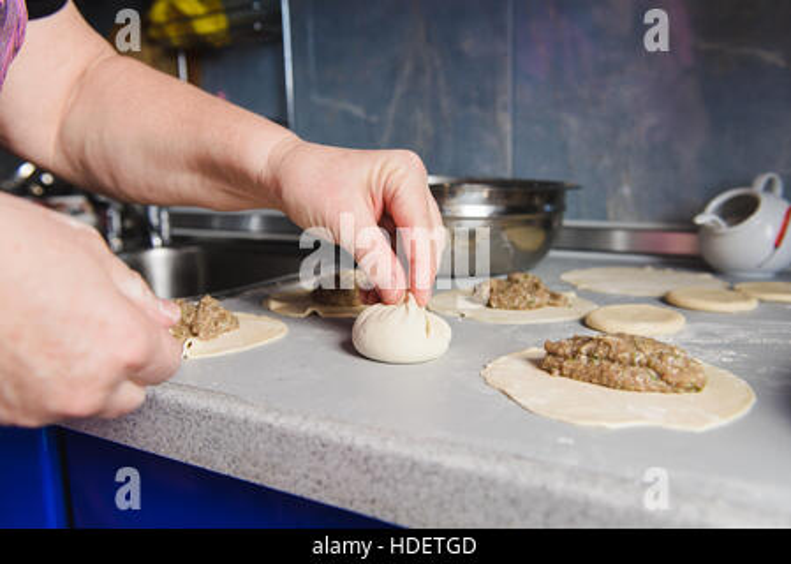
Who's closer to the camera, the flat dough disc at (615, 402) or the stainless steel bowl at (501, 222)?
the flat dough disc

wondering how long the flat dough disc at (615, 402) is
14.2 cm

